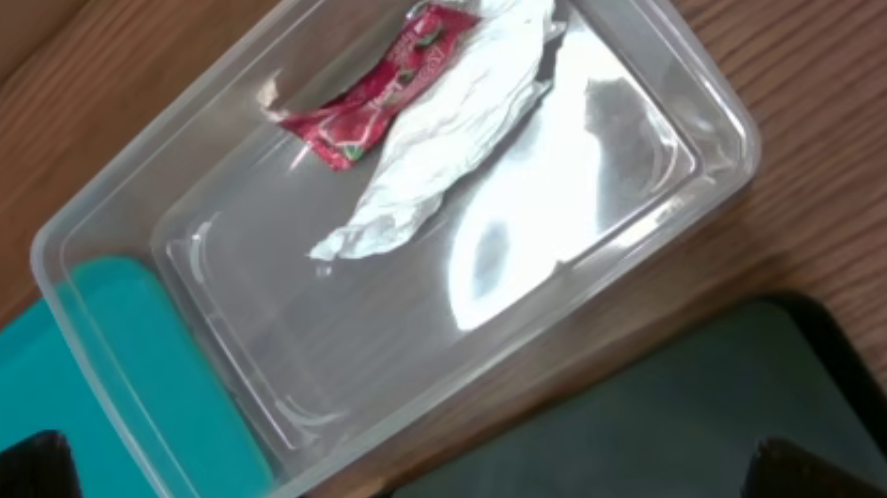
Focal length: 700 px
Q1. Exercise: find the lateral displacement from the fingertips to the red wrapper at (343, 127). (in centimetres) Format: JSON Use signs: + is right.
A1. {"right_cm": -3.7}

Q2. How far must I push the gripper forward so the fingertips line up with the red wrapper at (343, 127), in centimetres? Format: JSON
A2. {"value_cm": 30.2}

